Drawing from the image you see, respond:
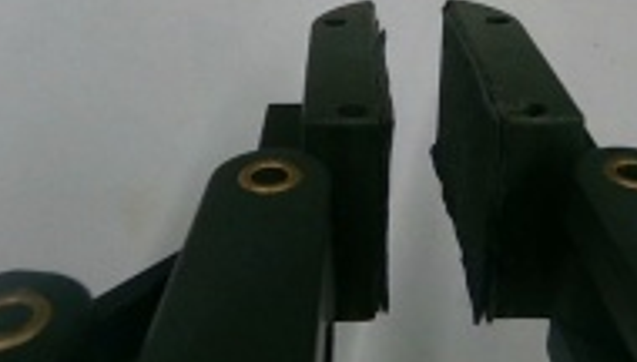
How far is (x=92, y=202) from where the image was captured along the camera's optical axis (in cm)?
13.2

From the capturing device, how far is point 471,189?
0.091m

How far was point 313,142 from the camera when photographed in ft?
0.263

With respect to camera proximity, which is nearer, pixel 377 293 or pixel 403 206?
pixel 377 293

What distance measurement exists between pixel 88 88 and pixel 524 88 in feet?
0.288

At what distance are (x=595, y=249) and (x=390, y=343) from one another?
2.45 inches

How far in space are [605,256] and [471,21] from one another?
1.67 inches

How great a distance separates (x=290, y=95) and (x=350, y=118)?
6.3 cm

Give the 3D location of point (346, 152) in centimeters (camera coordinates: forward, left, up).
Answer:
(8.0, -0.3, 0.3)

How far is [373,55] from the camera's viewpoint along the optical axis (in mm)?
93

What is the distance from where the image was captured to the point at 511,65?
0.290ft

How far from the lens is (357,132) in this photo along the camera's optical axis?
0.080 meters

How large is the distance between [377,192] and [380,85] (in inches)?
0.54

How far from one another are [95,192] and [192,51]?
3.3 centimetres

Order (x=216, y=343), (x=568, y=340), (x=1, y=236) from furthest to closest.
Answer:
(x=1, y=236) > (x=568, y=340) > (x=216, y=343)

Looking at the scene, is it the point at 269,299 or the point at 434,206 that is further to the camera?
the point at 434,206

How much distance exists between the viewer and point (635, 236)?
2.62 inches

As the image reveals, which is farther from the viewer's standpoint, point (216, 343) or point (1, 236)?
point (1, 236)

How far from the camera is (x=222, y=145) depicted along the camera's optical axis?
138 mm

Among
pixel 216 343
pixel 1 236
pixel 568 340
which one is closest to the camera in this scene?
pixel 216 343

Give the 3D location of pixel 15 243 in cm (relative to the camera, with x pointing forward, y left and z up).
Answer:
(12.9, 5.1, -1.0)

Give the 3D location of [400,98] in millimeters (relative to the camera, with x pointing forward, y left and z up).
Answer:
(143, -16, 16)

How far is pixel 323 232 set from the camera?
0.222 ft
